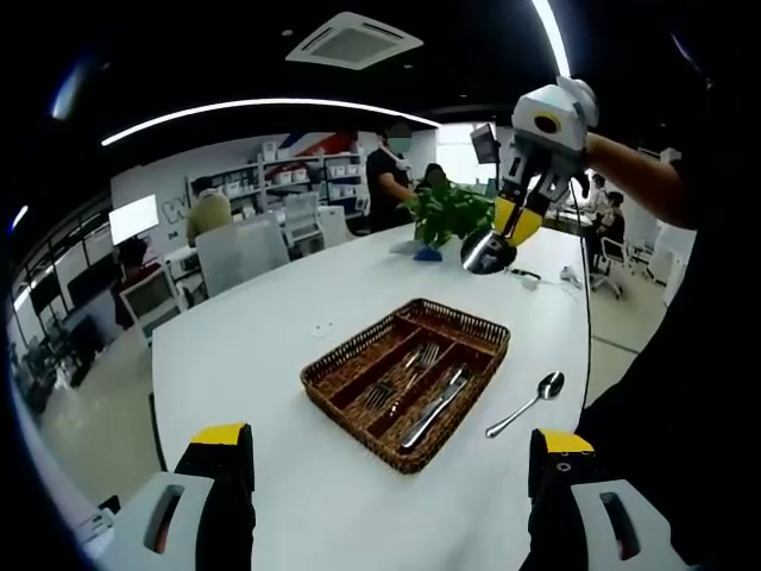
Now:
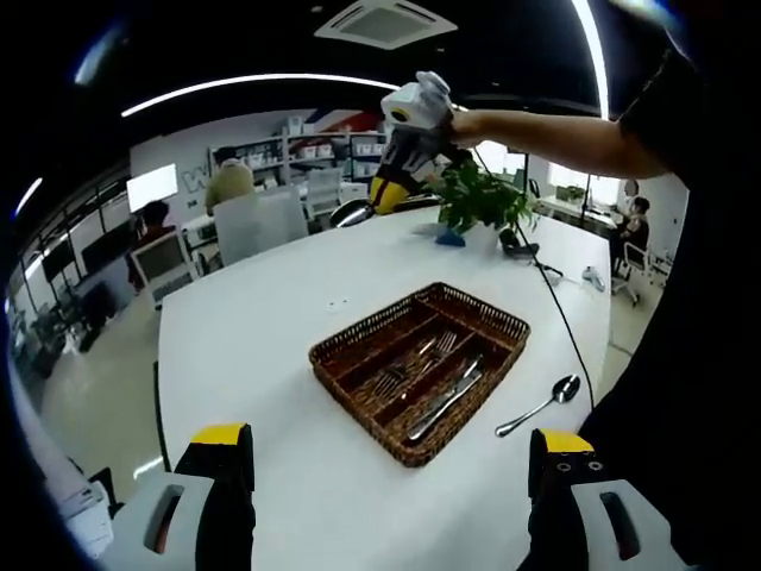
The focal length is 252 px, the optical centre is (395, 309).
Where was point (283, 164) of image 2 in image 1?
[260, 191]
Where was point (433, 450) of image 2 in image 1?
[427, 455]
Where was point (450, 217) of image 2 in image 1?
[425, 233]
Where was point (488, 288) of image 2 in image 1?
[466, 299]
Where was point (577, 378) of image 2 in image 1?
[561, 374]
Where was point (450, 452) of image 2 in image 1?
[443, 456]
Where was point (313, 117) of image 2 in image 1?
[287, 141]
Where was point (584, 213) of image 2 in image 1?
[558, 214]
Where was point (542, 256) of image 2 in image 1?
[519, 262]
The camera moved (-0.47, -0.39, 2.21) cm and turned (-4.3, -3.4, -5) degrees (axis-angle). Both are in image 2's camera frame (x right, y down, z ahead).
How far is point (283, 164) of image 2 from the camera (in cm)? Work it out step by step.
Same point in image 1: (260, 191)
Lens distortion: too large to triangulate
Estimated depth ≈ 390.1 cm
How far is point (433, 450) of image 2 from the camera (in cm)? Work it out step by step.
Same point in image 1: (427, 455)
Lens distortion: too large to triangulate
Estimated depth ≈ 28.1 cm
